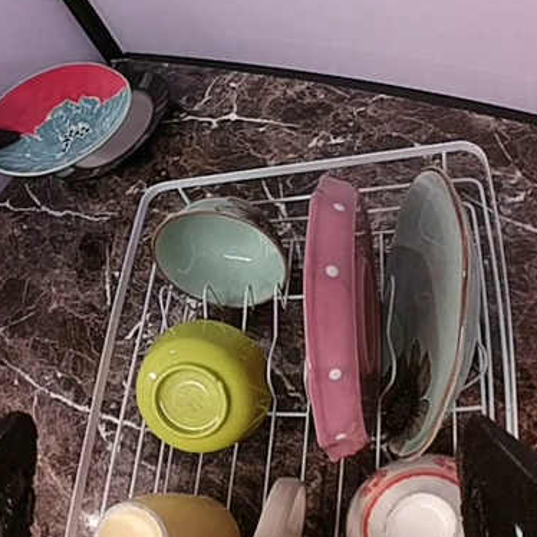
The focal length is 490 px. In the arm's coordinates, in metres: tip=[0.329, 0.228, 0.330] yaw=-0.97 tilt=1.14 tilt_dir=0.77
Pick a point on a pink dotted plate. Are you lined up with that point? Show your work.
Pink dotted plate: at (341, 293)
Going straight down, the gripper lands at: (376, 498)
Error right in the picture ≈ 0.005 m (measured in the arm's xy plane; from this camera angle, the point appears left of the landing spot)
Error up in the picture ≈ 0.099 m
Picture right, in the arm's axes = (cos(yaw), sin(yaw)) = (cos(-0.97), sin(-0.97)) = (0.565, -0.825)
Picture up, in the arm's axes = (-sin(yaw), cos(yaw)) = (0.825, 0.565)
Move = error right · picture right + error up · picture up = 0.005 · (0.565, -0.825) + 0.099 · (0.825, 0.565) = (0.084, 0.052) m
Goal = tip + move = (0.329, 0.228) + (0.084, 0.052) = (0.413, 0.280) m
Distance to move = √(0.084² + 0.052²) = 0.099 m
Lined up (within 0.02 m)? 0.099 ≥ 0.02, so no
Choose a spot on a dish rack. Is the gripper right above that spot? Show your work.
Dish rack: at (124, 464)
Going straight down, the gripper lands at: (376, 498)
Error right in the picture ≈ -0.246 m
Error up in the picture ≈ 0.043 m
Picture right, in the arm's axes = (cos(yaw), sin(yaw)) = (cos(-0.97), sin(-0.97)) = (0.565, -0.825)
Picture up, in the arm's axes = (-sin(yaw), cos(yaw)) = (0.825, 0.565)
Move = error right · picture right + error up · picture up = -0.246 · (0.565, -0.825) + 0.043 · (0.825, 0.565) = (-0.104, 0.227) m
Goal = tip + move = (0.329, 0.228) + (-0.104, 0.227) = (0.225, 0.455) m
Distance to move = √((-0.104)² + 0.227²) = 0.250 m
Lined up (within 0.02 m)? 0.250 ≥ 0.02, so no
